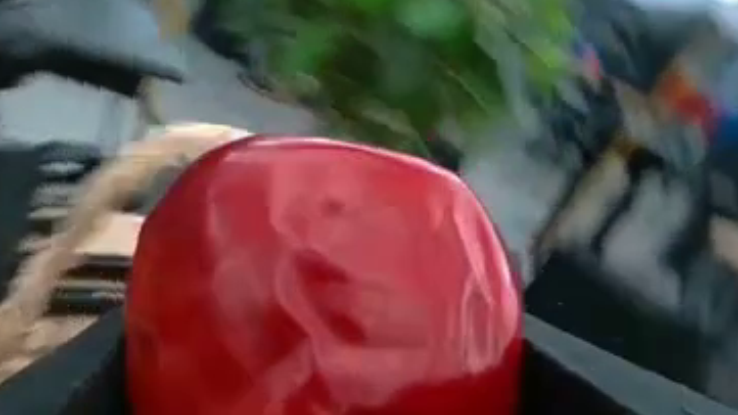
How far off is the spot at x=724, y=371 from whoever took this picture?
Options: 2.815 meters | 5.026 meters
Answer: 2.815 meters
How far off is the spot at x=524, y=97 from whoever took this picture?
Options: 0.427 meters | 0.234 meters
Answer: 0.427 meters
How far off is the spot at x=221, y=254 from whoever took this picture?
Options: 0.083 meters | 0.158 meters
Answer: 0.083 meters
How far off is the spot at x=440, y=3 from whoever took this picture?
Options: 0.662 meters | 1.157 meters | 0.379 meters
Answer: 0.379 meters
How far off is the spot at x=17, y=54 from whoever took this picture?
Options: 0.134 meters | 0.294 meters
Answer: 0.294 meters
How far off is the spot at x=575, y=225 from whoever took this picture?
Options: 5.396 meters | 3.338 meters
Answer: 3.338 meters
